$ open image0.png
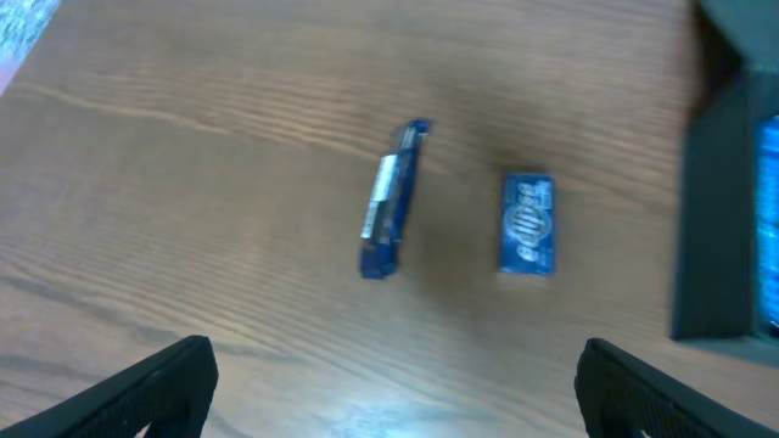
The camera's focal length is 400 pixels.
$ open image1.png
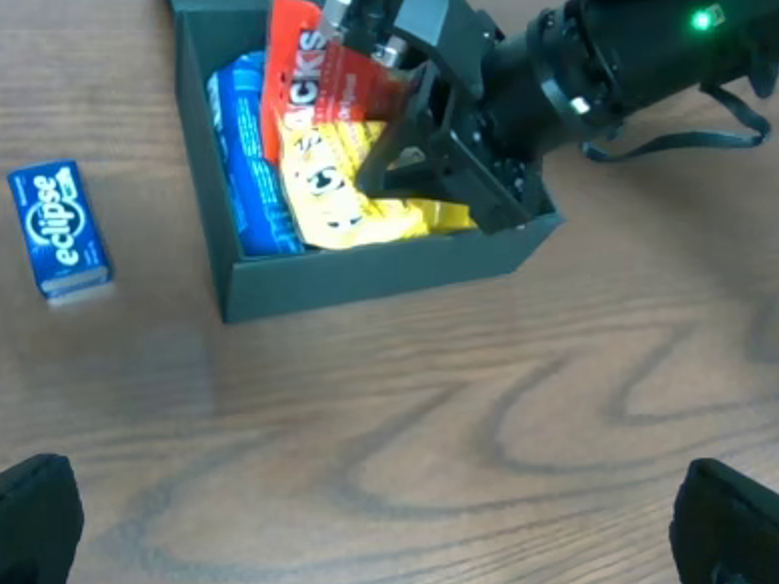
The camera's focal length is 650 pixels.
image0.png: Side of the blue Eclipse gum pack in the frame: right.
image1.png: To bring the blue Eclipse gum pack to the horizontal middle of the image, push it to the right.
